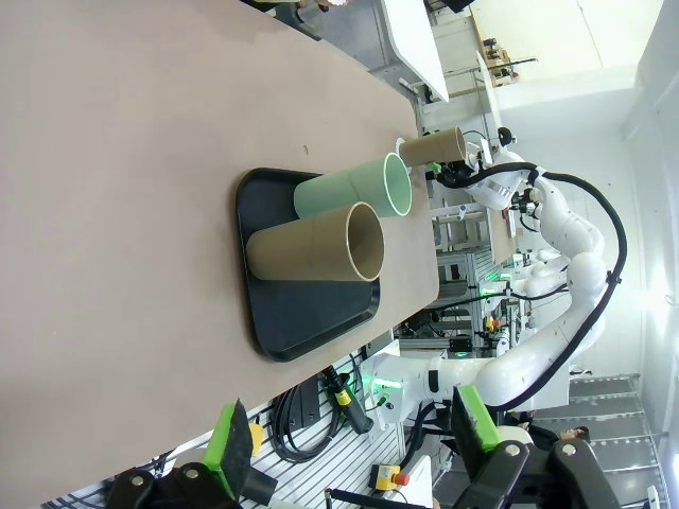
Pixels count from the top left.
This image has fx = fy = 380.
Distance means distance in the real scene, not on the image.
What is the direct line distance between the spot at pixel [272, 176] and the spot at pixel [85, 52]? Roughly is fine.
12 in
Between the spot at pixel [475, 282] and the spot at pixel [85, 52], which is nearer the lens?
The spot at pixel [85, 52]
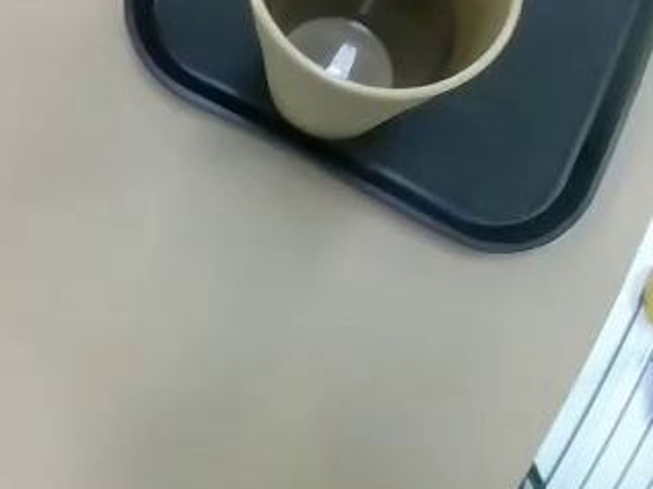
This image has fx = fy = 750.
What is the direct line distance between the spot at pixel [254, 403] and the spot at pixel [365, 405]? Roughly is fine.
2 in
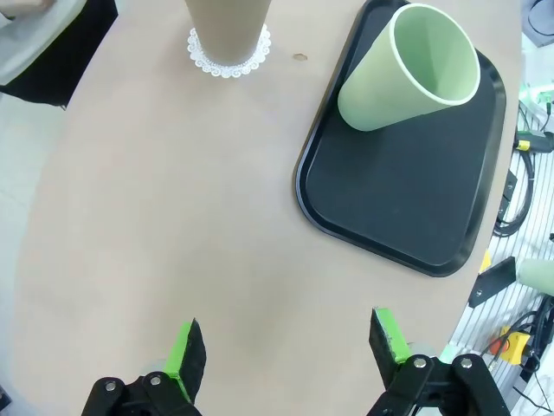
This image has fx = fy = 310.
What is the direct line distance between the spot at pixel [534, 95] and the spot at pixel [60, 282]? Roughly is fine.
39 in
